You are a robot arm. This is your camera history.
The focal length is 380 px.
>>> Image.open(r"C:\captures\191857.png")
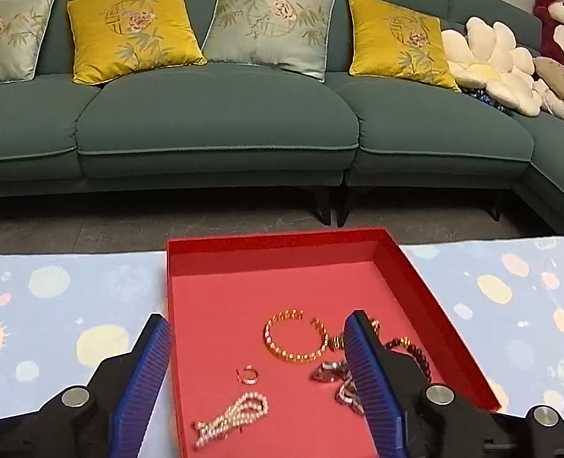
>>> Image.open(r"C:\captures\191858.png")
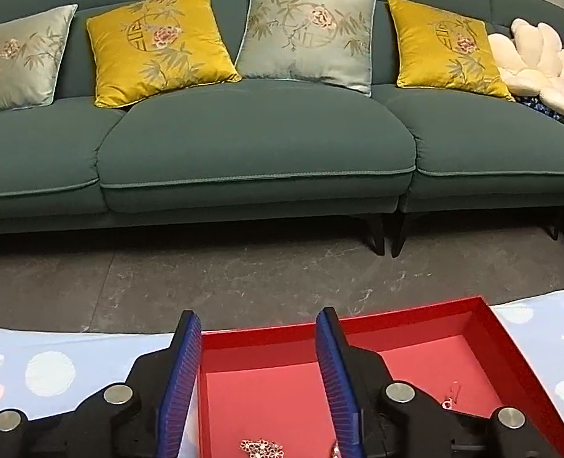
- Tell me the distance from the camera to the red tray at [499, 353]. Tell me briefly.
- 26.5 centimetres or so.
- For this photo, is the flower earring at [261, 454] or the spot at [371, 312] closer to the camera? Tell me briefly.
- Going with the flower earring at [261, 454].
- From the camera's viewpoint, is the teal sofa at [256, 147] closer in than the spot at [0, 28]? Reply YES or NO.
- YES
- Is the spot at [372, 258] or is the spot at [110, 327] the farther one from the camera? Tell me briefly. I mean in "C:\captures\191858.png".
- I think the spot at [372, 258].
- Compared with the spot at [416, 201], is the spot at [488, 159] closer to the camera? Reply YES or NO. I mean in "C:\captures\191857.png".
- YES
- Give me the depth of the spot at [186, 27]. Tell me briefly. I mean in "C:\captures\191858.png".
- The depth is 99.6 centimetres.
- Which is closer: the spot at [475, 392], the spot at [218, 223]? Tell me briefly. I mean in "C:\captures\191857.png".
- Looks like the spot at [475, 392].
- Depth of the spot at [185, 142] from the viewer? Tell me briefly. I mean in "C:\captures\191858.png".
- The camera is 75.8 centimetres from the spot at [185, 142].
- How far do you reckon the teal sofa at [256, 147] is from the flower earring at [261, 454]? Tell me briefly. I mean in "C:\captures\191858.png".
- Around 62.8 centimetres.
